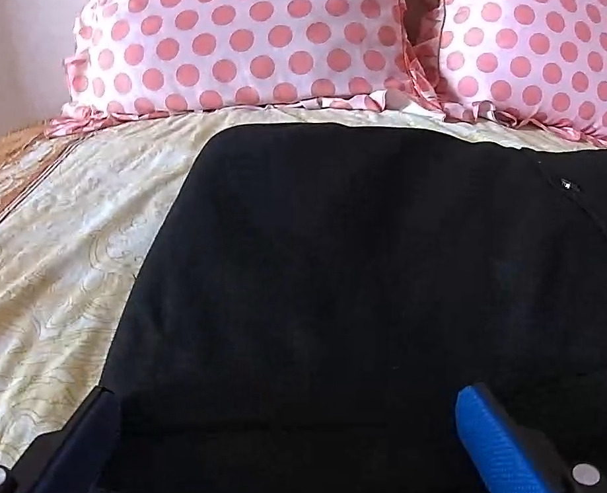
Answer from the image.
[request] Give me the depth of the spot at [506, 196]. I need it in centimetres.
[reply] Its depth is about 18.2cm.
[request] The spot at [236, 24] and the spot at [452, 230]: which is further from the camera?
[reply] I think the spot at [236, 24].
[request] Length of the straight line joining the spot at [236, 24] and the spot at [135, 352] (centimetres)?
[reply] It comes to 41.8cm.
